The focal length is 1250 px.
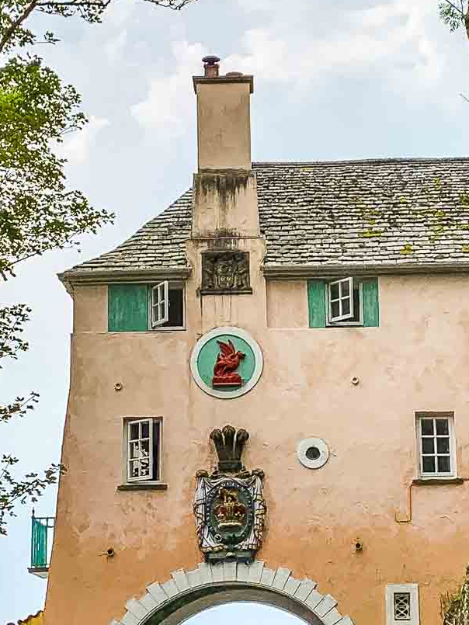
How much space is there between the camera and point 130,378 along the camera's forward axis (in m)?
22.7

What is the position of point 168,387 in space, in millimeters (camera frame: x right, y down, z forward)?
(-1206, 1370, 22646)

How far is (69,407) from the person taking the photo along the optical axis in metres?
22.7

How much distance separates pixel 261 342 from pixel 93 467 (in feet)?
12.4

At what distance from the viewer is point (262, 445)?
22.2 metres

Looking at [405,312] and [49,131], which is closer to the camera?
[49,131]

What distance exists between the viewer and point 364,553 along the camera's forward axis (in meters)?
21.6

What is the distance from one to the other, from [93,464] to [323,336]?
15.6 feet

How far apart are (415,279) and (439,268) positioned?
481 mm

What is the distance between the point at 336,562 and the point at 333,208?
290 inches

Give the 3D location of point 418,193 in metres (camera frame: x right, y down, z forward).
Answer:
(3.81, -2.45, 25.71)

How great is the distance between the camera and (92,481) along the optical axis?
22.3 metres

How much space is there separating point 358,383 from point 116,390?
440cm

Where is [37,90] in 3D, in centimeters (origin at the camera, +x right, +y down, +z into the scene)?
(-292, -329, 1874)

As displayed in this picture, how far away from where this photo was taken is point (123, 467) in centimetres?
2239

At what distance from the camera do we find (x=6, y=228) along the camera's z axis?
51.7 feet

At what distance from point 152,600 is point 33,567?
2.40 meters

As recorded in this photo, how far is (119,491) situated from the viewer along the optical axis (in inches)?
874

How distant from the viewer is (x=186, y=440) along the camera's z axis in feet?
73.3

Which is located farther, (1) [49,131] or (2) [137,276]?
(2) [137,276]
